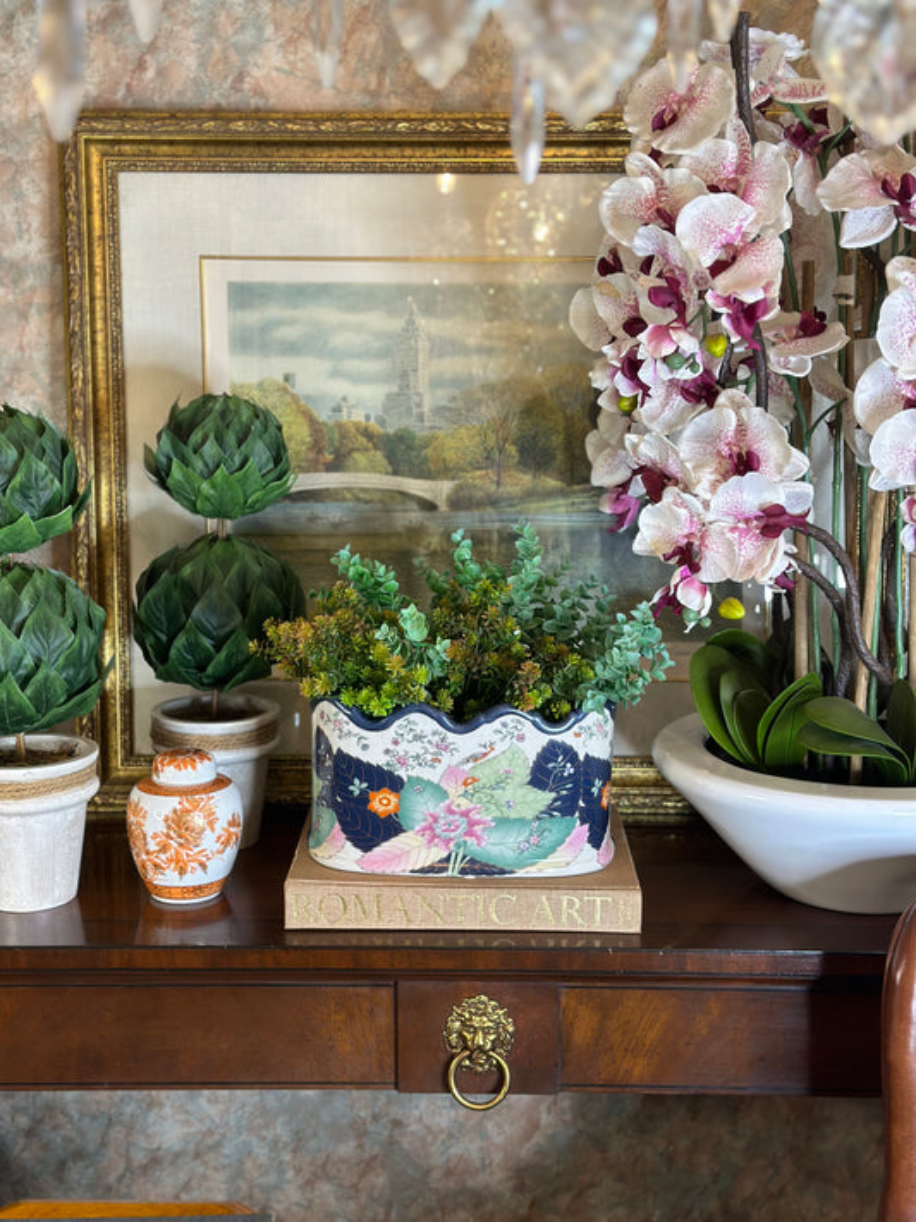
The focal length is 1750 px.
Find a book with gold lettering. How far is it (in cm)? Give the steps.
Pixel: (466, 898)
Edge pixels: (284, 901), (641, 898)
Span in pixels = sqrt((641 - 284)^2 + (901 - 898)^2) = 357 px
True span: about 29.5 cm
Depth = focal length * true span / span in pixels = 1750 * 29.5 / 357 = 144.6 cm
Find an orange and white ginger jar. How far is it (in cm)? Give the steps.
Pixel: (184, 827)
Edge pixels: (183, 903), (186, 751)
Span in pixels = sqrt((186 - 183)^2 + (903 - 751)^2) = 152 px
True span: about 12.9 cm
Depth = focal length * true span / span in pixels = 1750 * 12.9 / 152 = 148.5 cm
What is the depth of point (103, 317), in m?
1.699
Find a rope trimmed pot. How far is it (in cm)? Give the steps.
Pixel: (225, 743)
Edge pixels: (181, 696), (265, 784)
Span in pixels = sqrt((265 - 181)^2 + (784 - 696)^2) = 122 px
True span: about 11.2 cm
Depth = focal length * true span / span in pixels = 1750 * 11.2 / 122 = 160.7 cm
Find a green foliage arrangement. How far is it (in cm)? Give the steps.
Pixel: (470, 638)
Edge pixels: (267, 635), (662, 641)
Span in pixels = sqrt((662 - 267)^2 + (641 - 635)^2) = 395 px
True span: about 33.2 cm
Depth = focal length * true span / span in pixels = 1750 * 33.2 / 395 = 147.1 cm
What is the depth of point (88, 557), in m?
1.730
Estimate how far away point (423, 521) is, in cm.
172.7
